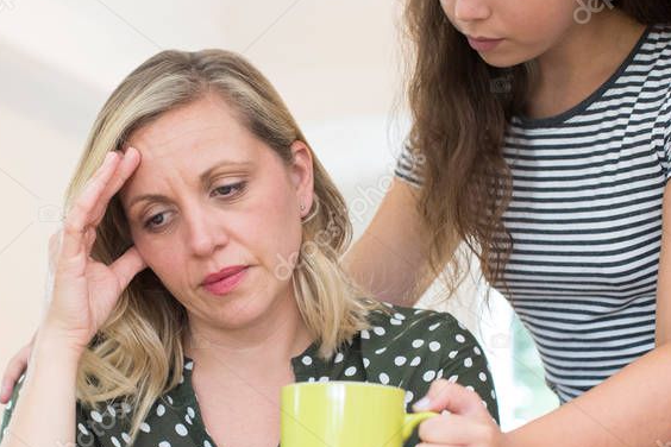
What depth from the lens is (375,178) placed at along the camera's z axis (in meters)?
7.17

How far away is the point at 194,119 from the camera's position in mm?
1277

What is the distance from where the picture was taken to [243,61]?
1.39 metres

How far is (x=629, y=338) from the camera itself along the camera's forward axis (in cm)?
126

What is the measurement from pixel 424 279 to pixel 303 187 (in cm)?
21

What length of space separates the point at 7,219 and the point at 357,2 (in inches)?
76.7

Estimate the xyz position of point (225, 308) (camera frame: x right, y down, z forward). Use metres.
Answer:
(-0.11, 0.09, 1.22)

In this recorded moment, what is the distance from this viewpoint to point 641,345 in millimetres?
1256

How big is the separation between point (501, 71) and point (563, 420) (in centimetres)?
57

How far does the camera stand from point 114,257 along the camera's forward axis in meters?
1.37

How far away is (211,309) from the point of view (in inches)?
48.4

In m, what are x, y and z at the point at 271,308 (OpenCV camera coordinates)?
(-0.07, 0.09, 1.29)

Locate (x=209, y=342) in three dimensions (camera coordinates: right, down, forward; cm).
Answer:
(-14, 13, 130)

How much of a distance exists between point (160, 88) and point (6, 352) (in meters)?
3.78

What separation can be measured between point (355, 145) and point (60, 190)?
5.58 ft

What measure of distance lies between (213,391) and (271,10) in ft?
14.7

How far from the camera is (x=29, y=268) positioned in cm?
505

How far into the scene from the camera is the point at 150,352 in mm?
1260
